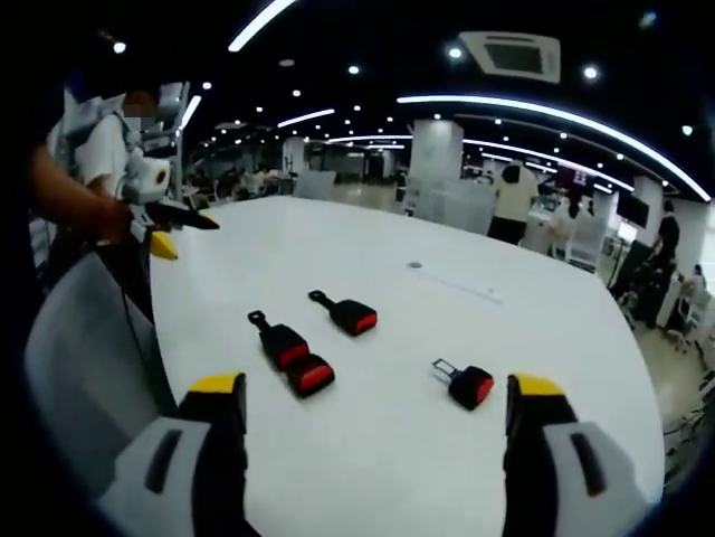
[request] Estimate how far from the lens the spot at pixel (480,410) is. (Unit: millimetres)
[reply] Its depth is about 232 mm.
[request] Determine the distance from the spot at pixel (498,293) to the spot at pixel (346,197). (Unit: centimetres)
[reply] Around 555.6 cm, point to point.
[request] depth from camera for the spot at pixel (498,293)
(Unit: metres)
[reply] The spot at pixel (498,293) sits about 0.506 m away.
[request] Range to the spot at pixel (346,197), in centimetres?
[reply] It's roughly 564.5 cm from the lens.
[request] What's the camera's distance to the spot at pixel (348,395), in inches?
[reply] Around 10.2 in.
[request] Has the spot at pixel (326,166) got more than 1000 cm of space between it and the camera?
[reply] Nope.
